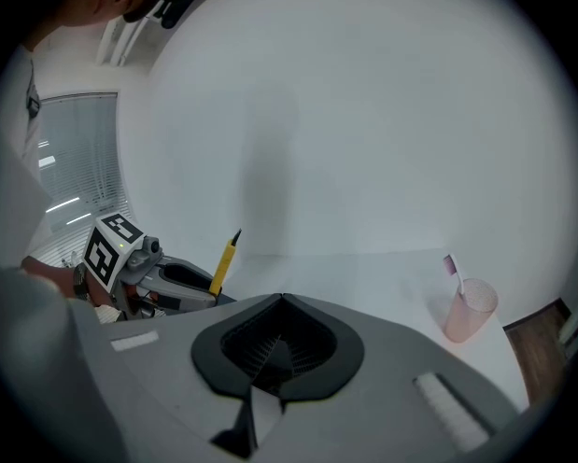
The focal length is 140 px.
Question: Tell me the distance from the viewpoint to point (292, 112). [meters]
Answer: 0.354

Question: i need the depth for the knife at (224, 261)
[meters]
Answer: 0.168

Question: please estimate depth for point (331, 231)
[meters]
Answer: 0.478

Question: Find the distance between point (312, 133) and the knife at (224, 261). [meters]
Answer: 0.414

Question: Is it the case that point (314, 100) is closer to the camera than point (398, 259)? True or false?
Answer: true

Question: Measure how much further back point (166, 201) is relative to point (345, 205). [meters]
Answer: 0.288

